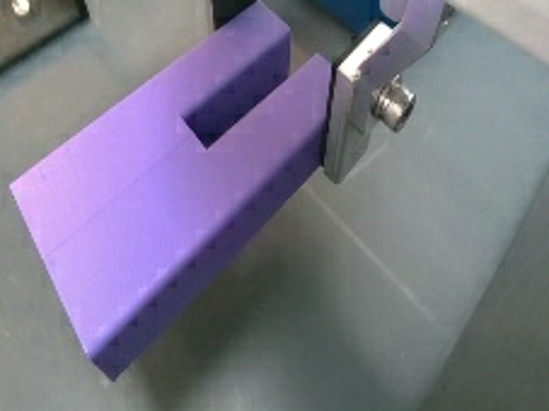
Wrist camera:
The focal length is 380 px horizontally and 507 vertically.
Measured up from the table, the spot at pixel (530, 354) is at 1.0 in.
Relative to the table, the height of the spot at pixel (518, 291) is 0.6 in.
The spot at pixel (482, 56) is 0.0 in above the table.
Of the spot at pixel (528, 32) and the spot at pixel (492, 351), the spot at pixel (528, 32) is higher.
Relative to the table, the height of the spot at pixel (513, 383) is 1.0 in.
